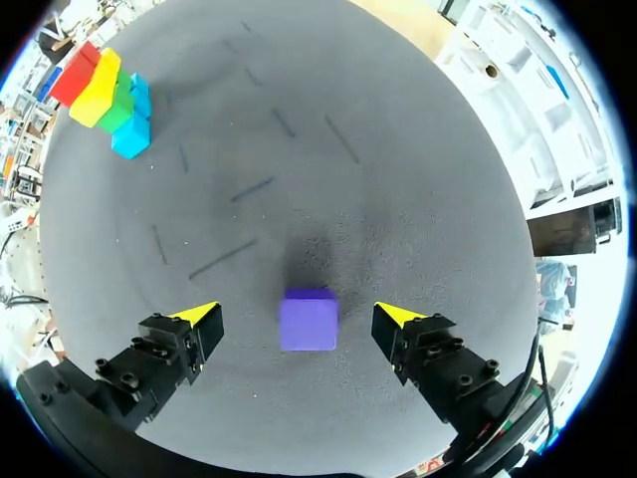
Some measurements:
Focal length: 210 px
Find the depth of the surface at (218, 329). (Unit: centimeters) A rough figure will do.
About 10 cm.
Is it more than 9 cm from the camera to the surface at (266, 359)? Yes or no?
yes
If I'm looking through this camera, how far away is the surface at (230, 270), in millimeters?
It's roughly 136 mm from the lens.
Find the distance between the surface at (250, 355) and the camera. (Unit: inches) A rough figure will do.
It's about 5 in away.
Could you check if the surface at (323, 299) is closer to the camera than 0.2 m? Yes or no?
yes
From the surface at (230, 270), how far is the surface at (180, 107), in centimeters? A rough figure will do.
About 16 cm, straight-line.
